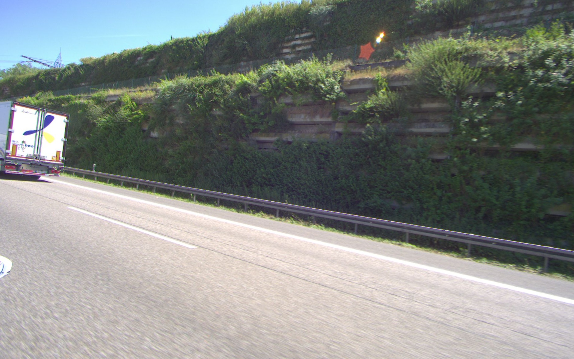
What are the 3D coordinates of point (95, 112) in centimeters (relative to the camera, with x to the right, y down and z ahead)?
(-1967, -739, 3013)

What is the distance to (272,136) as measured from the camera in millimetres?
18855

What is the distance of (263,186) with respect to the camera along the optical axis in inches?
702

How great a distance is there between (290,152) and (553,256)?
12047 mm

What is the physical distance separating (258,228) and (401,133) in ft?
28.8

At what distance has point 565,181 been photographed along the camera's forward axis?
35.9ft

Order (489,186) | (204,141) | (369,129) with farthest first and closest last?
(204,141) > (369,129) > (489,186)

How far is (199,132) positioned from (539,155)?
19.9 metres

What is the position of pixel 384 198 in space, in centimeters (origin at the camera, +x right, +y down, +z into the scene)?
(465, 51, 1429)

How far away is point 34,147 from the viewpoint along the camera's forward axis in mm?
15355

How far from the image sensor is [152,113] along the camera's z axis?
26160mm

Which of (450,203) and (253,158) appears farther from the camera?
(253,158)

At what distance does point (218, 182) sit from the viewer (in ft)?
63.8

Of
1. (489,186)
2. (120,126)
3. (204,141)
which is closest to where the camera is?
(489,186)

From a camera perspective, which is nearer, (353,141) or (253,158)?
(353,141)

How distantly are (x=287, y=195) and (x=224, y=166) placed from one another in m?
5.60

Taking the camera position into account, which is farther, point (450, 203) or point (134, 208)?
point (450, 203)

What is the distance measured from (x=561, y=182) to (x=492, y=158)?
2.47 meters

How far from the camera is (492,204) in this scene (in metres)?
11.8

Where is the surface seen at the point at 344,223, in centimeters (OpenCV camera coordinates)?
(271, 166, 1412)

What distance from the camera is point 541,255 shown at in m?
8.82

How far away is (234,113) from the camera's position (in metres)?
19.9

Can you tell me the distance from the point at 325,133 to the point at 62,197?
12716mm
